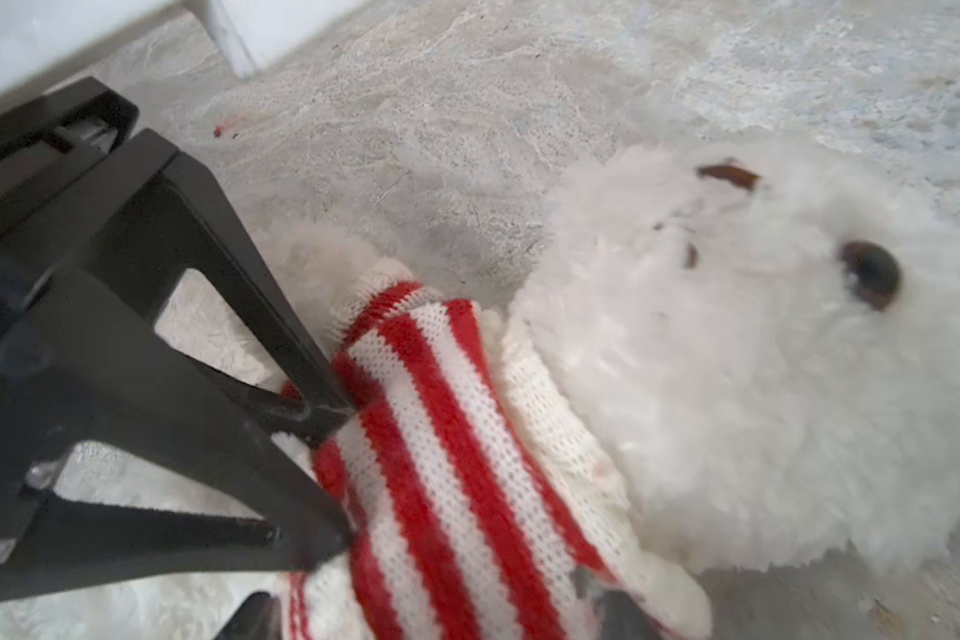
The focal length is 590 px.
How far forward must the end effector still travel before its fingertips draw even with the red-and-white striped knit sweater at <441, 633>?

1.9 cm.

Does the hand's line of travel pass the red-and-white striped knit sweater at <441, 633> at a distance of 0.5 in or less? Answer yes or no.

No.

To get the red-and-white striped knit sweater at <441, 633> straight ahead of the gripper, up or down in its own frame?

Down.

